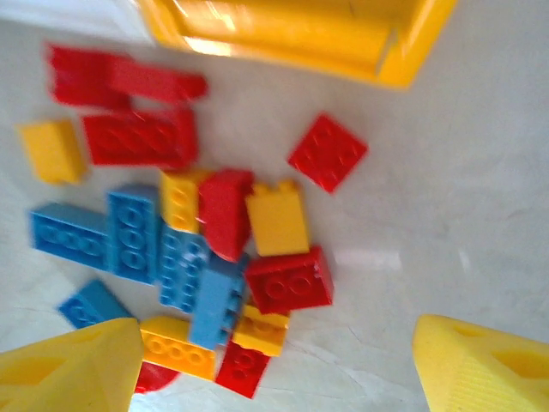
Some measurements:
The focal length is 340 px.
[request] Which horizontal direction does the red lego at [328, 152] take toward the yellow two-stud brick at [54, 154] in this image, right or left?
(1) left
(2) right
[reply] (1)
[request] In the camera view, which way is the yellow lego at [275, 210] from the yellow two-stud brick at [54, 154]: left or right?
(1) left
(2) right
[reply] (2)
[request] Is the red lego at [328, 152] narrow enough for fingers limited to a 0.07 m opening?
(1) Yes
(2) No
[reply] (1)
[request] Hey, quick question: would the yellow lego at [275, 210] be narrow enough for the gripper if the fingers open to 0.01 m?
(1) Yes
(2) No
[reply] (2)
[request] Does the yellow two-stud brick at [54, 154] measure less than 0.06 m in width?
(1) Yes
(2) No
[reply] (1)
